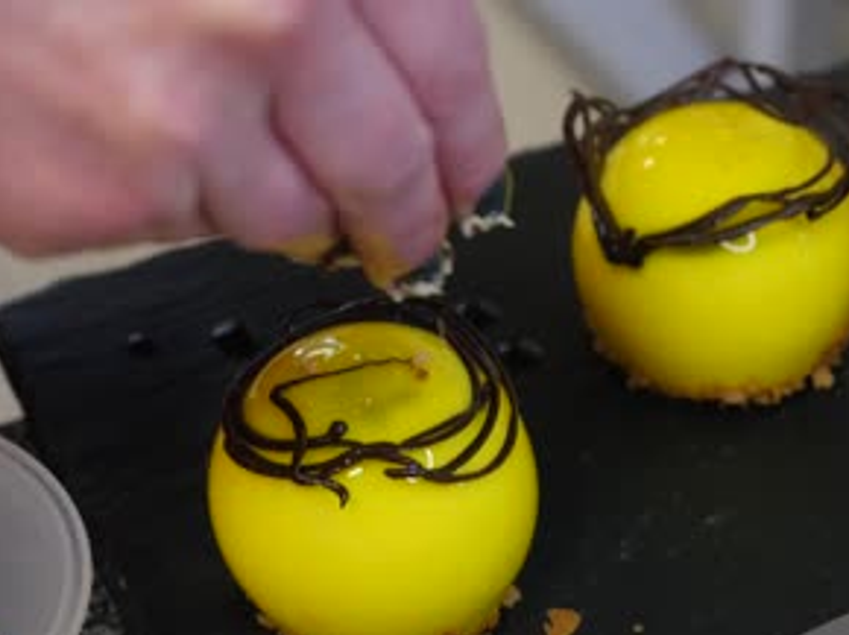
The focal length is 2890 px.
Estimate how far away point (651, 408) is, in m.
0.615
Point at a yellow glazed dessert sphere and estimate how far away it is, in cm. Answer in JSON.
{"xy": [384, 525], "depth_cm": 54.3}
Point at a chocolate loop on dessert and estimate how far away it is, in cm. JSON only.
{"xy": [736, 212], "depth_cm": 58.5}
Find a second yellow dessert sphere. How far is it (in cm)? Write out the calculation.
Location: (727, 282)
Opposite edges: (677, 109), (762, 399)
Span in the image = sqrt((762 - 677)^2 + (399 - 109)^2) = 302 px
True span: about 6.2 cm
Distance from the camera = focal length * true span / span in the image = 2890 * 6.2 / 302 = 59.3 cm
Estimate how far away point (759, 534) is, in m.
0.583
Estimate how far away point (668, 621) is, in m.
0.566
